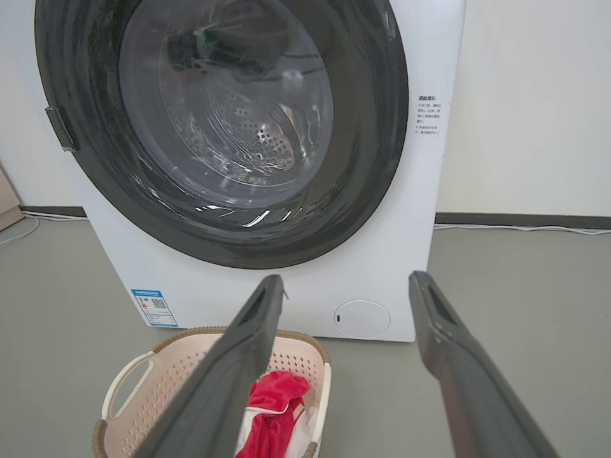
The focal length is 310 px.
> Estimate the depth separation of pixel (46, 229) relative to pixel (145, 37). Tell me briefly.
36.1 in.
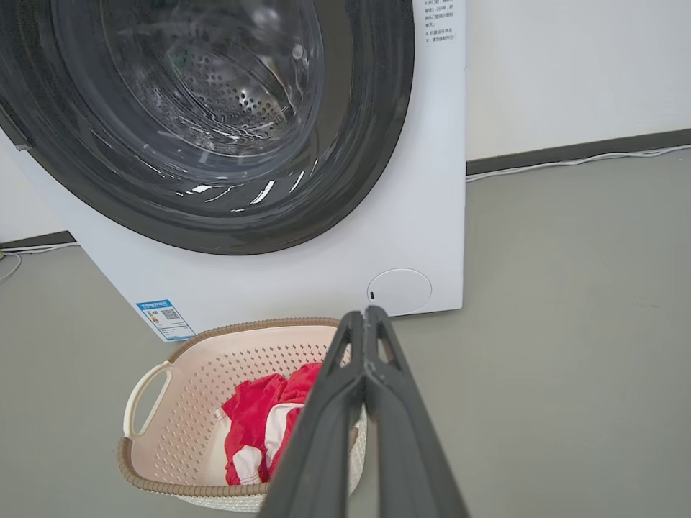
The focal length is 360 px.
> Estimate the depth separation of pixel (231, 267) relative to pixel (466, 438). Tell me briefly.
5.6 in.
